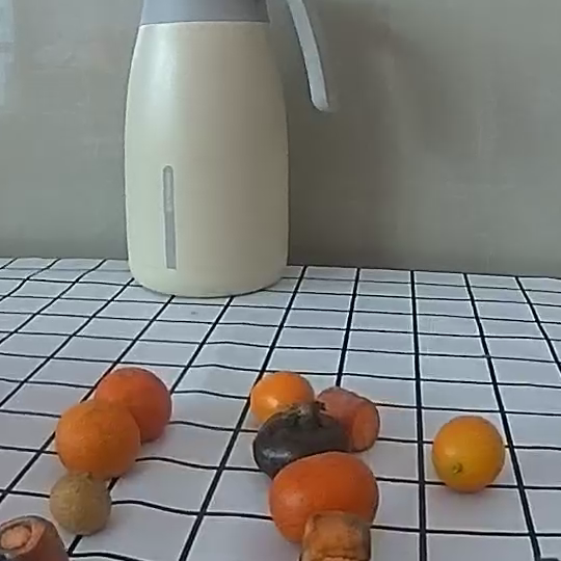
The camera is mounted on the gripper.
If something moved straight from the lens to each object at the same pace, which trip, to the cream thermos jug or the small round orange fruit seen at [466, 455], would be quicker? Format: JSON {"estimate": "the small round orange fruit"}
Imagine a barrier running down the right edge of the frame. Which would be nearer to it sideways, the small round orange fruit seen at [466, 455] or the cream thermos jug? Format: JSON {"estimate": "the small round orange fruit"}
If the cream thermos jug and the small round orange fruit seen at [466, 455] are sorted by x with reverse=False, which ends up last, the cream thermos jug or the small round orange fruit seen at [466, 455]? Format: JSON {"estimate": "the small round orange fruit"}
